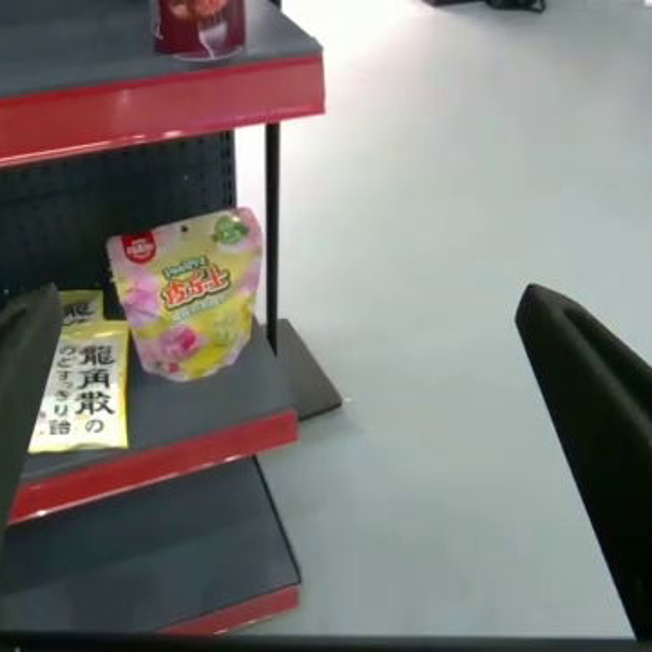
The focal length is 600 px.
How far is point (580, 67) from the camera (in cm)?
263.8
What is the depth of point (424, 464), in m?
1.27
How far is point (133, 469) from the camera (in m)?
0.69
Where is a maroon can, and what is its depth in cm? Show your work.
Location: (200, 26)
Edges: (154, 29), (245, 29)
Size in pixels = 245 - 154 = 91 px
Actual size ≈ 6.1 cm
Depth = focal length · actual size / size in pixels = 600 · 6.1 / 91 = 40.2 cm
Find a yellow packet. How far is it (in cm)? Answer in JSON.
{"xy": [80, 424], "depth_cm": 67.9}
